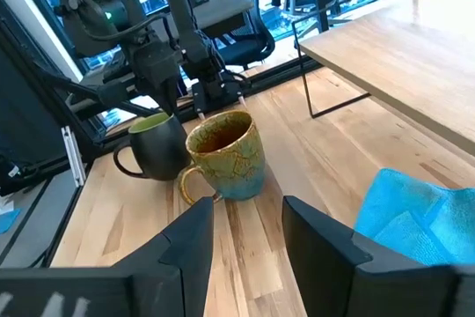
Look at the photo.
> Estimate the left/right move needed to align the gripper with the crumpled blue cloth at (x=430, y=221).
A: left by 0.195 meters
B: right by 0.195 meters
B
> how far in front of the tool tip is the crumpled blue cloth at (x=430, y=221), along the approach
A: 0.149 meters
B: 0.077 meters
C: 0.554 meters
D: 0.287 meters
A
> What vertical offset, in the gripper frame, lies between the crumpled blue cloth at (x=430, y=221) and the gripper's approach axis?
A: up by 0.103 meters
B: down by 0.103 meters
B
